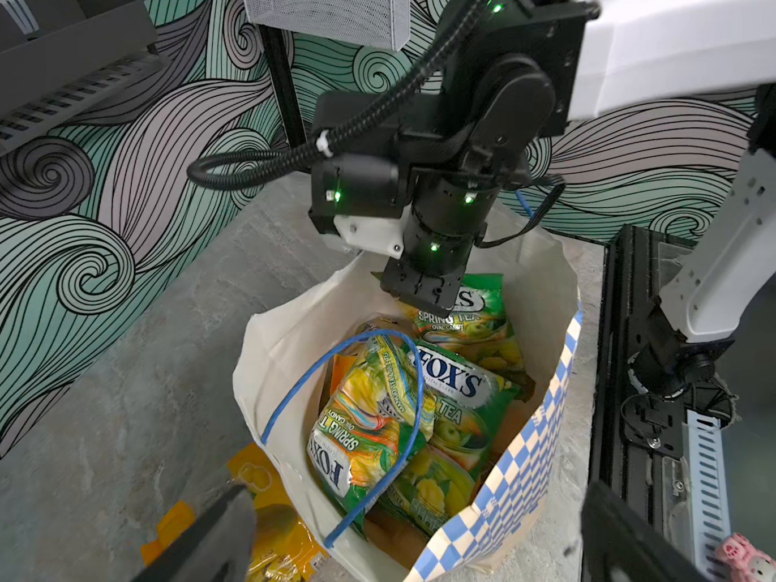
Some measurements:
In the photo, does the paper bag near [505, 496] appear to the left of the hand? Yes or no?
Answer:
No
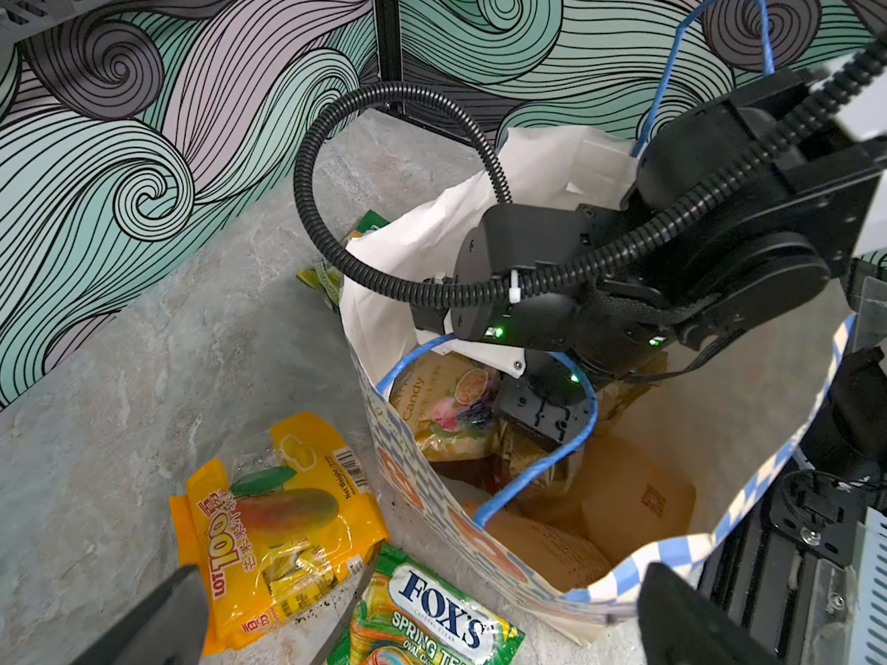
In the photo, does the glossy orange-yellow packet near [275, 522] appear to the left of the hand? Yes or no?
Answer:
Yes
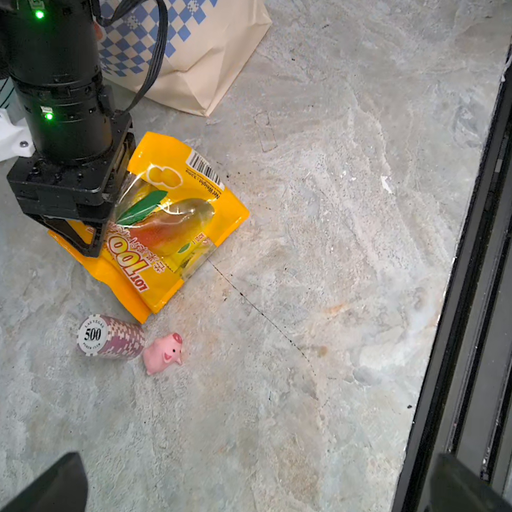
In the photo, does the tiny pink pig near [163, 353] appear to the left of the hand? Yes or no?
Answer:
Yes
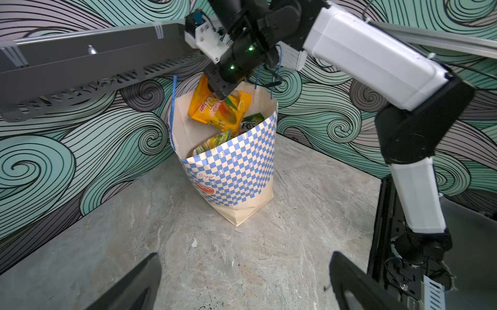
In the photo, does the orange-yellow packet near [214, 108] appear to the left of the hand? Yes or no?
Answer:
Yes
